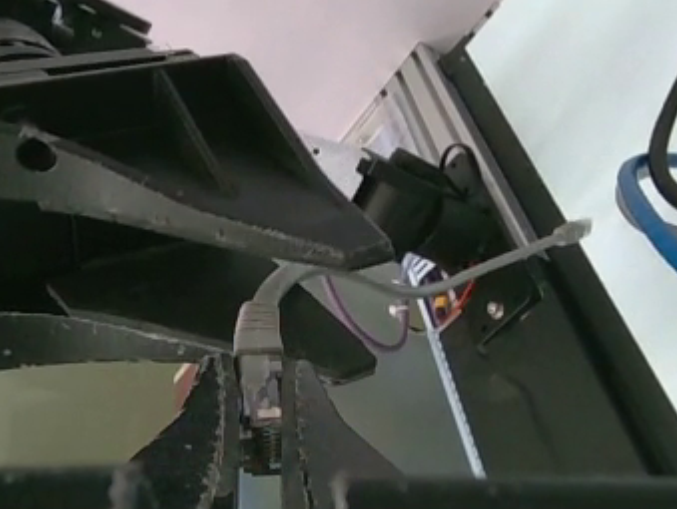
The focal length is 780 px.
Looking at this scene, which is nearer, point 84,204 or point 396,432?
point 84,204

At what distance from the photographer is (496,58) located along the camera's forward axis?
31.10 inches

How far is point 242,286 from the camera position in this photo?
0.21 m

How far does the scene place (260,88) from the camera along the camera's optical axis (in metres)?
0.21

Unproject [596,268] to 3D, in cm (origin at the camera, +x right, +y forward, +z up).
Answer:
(18.9, 59.5, -1.0)

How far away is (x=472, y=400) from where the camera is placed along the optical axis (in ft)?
2.11

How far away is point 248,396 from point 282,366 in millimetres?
17

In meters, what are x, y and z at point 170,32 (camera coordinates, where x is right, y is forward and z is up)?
(-0.186, 0.843, 0.245)

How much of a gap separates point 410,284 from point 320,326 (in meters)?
0.56

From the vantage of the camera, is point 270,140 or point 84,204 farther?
point 270,140

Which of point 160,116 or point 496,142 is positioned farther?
point 496,142

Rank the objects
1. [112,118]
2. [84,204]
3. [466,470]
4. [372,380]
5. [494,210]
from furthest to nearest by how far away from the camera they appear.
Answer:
1. [372,380]
2. [494,210]
3. [466,470]
4. [112,118]
5. [84,204]

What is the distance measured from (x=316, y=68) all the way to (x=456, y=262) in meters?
0.34

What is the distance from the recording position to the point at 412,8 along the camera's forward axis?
0.87m

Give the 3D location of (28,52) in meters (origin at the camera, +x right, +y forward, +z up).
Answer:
(-0.095, 0.230, 0.062)

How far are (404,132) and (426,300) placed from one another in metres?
0.22

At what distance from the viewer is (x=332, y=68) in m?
0.91

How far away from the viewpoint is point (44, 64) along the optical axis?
7.74 inches

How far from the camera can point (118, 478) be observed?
0.04 m

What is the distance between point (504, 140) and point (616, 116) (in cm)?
12.5

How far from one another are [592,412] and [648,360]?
5.1 cm

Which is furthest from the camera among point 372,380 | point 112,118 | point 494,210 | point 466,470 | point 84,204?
point 372,380

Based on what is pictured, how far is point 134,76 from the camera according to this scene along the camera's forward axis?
0.650ft
